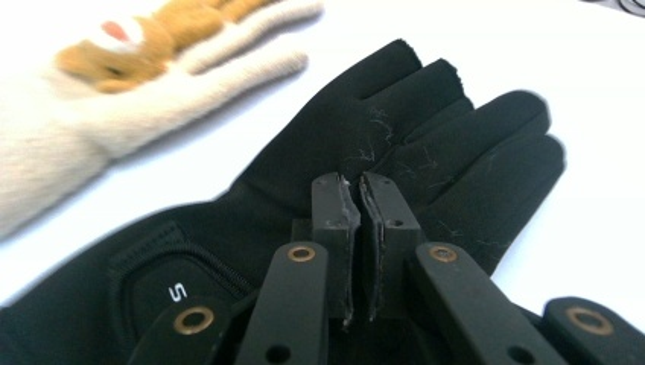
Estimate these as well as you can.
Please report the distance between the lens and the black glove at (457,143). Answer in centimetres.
13.4 cm
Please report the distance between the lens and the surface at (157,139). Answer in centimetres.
15.1 cm
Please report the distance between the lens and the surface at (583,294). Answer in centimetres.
12.3 cm
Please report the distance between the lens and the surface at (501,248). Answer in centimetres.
11.0 cm
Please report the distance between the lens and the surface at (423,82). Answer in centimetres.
14.5 cm
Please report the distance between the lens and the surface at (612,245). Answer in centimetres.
13.3 cm
